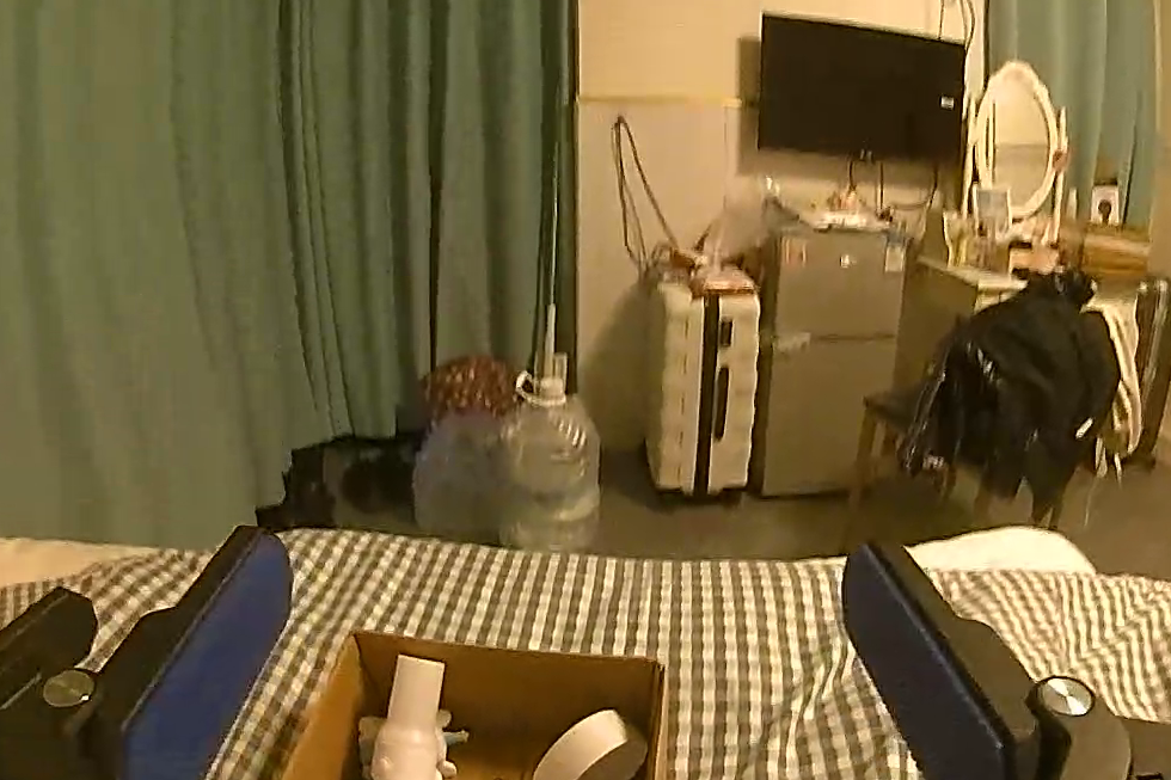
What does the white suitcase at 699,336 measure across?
Roughly 0.9 feet
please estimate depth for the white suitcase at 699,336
Roughly 6.2 feet
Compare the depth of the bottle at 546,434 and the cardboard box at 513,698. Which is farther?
The bottle
